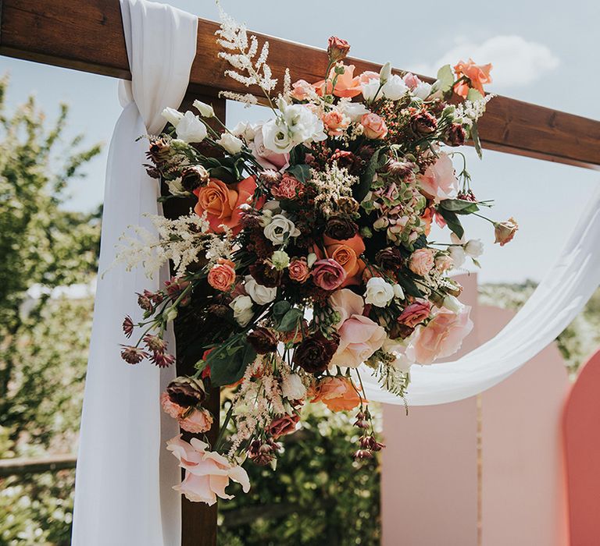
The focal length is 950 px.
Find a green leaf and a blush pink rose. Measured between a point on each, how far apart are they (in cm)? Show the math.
Green leaf: pixel (230, 363), depth ≈ 132.5 cm
Blush pink rose: pixel (205, 471), depth ≈ 135.3 cm
Offset in the image plane ≈ 16.1 cm
Depth offset = 135.3 − 132.5 = 2.8 cm
Total distance = √(offset in the image plane² + depth offset²) = √(16.1² + 2.8²) = 16.3 cm
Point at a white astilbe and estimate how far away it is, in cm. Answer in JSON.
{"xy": [169, 244], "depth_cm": 135.4}
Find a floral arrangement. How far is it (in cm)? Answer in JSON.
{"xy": [307, 247], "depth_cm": 137.3}
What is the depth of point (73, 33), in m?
1.47
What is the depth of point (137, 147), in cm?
148.7
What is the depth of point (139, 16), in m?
1.49
